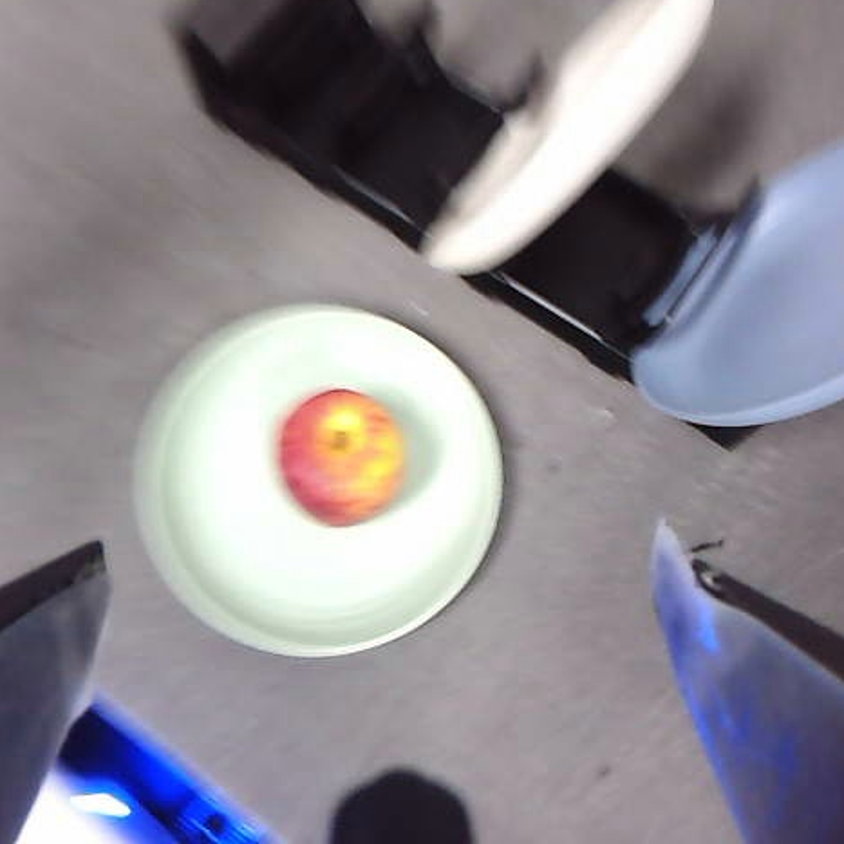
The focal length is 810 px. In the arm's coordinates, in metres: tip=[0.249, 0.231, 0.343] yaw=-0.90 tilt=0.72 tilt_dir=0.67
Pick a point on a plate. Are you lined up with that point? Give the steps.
Plate: pixel (212, 501)
Spot straight below the gripper: (375, 664)
Offset right in the image ≈ -0.095 m
Offset up in the image ≈ 0.087 m
Image right, in the arm's axes = (cos(yaw), sin(yaw)) = (cos(-0.90), sin(-0.90)) = (0.622, -0.783)
Image up, in the arm's axes = (-sin(yaw), cos(yaw)) = (0.783, 0.622)
Move = offset right × image right + offset up × image up = -0.095 × (0.622, -0.783) + 0.087 × (0.783, 0.622) = (0.009, 0.128) m
Target = tip + move = (0.249, 0.231) + (0.009, 0.128) = (0.258, 0.359) m
Distance to move = √(0.009² + 0.128²) = 0.128 m
Lined up (within 0.02 m)? 0.128 ≥ 0.02, so no
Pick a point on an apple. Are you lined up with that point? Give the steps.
Apple: pixel (340, 456)
Spot straight below the gripper: (375, 664)
Offset right in the image ≈ -0.020 m
Offset up in the image ≈ 0.097 m
Image right, in the arm's axes = (cos(yaw), sin(yaw)) = (cos(-0.90), sin(-0.90)) = (0.622, -0.783)
Image up, in the arm's axes = (-sin(yaw), cos(yaw)) = (0.783, 0.622)
Move = offset right × image right + offset up × image up = -0.020 × (0.622, -0.783) + 0.097 × (0.783, 0.622) = (0.064, 0.076) m
Target = tip + move = (0.249, 0.231) + (0.064, 0.076) = (0.313, 0.307) m
Distance to move = √(0.064² + 0.076²) = 0.099 m
Lined up (within 0.02 m)? 0.099 ≥ 0.02, so no
